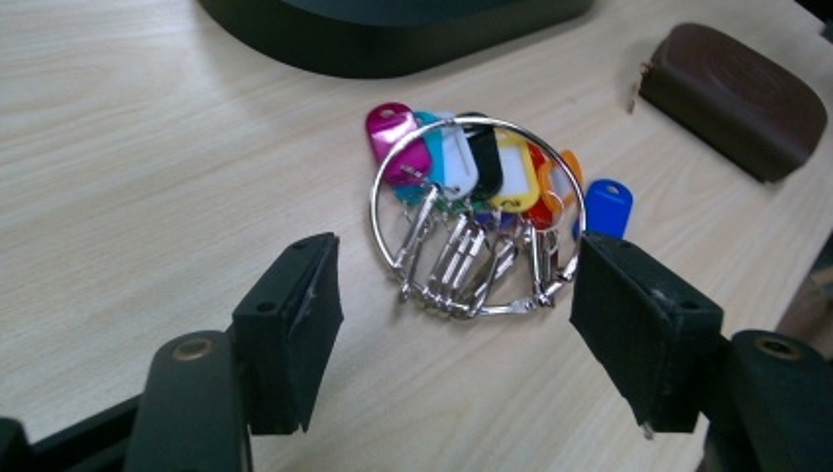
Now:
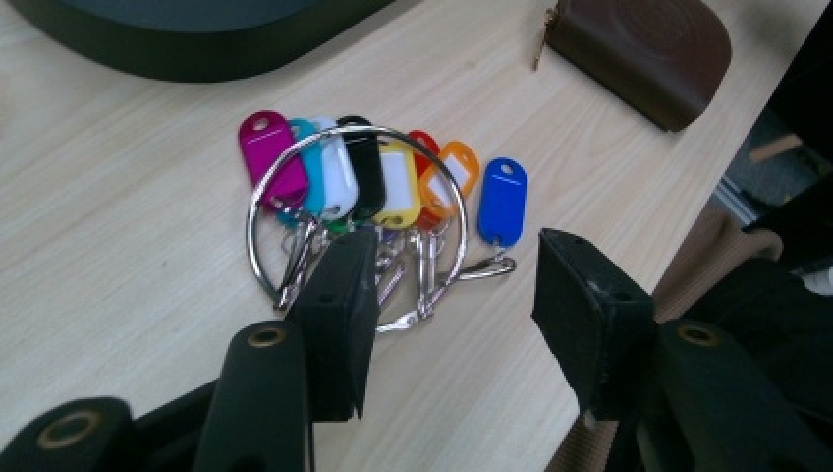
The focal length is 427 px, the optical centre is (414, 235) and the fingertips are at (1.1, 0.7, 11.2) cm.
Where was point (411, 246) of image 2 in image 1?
[524, 235]
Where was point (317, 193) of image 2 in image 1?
[438, 173]
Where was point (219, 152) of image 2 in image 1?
[347, 132]
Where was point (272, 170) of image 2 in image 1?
[396, 148]
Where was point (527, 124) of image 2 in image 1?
[626, 156]
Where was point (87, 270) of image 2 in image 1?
[220, 207]
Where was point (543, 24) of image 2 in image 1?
[638, 75]
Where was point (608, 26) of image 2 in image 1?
[703, 77]
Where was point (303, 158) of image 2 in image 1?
[426, 142]
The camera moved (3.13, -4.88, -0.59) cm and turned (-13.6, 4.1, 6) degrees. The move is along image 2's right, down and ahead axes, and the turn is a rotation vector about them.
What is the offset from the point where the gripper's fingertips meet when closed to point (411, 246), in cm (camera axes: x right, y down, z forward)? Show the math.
In image 1: (524, 235)
Lens distortion: small
Corrected for the turn = (524, 235) rotated by (13.6, -4.1, -6) degrees = (489, 122)
Shift in y = 122 - 246 = -124 px
Pixels from centre = 122 - 235 = -113 px
Depth = (focal length * move down - pixels from centre * move ahead) / shift = (427 * (-4.88) - (-113) * (-0.59)) / (-124) = (-2083.76 - 66.67) / (-124) = -2150.43 / (-124) = 17.3 cm
Right of the camera = (x - centre x) * depth / focal length = (411 - 414) * 17.3 / 427 = -0.1 cm
Down from the camera = (y - centre y) * depth / focal length = (246 - 235) * 17.3 / 427 = 0.4 cm
From the fingertips = (right, down, depth) - fingertips = (-0.1, 0.4, 17.3) - (1.1, 0.7, 11.2) = (-1.2, -0.3, 6.1) cm
If I closed now, would that point be between the fingertips? no
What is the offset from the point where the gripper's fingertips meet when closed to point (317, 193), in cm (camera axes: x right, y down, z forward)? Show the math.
In image 1: (438, 173)
Lens distortion: small
Corrected for the turn = (438, 173) rotated by (13.6, -4.1, -6) degrees = (395, 63)
Shift in y = 63 - 193 = -130 px
Pixels from centre = 63 - 235 = -172 px
Depth = (focal length * move down - pixels from centre * move ahead) / shift = (427 * (-4.88) - (-172) * (-0.59)) / (-130) = (-2083.76 - 101.48) / (-130) = -2185.24 / (-130) = 16.8 cm
Right of the camera = (x - centre x) * depth / focal length = (317 - 414) * 16.8 / 427 = -3.8 cm
Down from the camera = (y - centre y) * depth / focal length = (193 - 235) * 16.8 / 427 = -1.7 cm
From the fingertips = (right, down, depth) - fingertips = (-3.8, -1.7, 16.8) - (1.1, 0.7, 11.2) = (-4.9, -2.4, 5.6) cm
If I closed now, would that point be between the fingertips? no
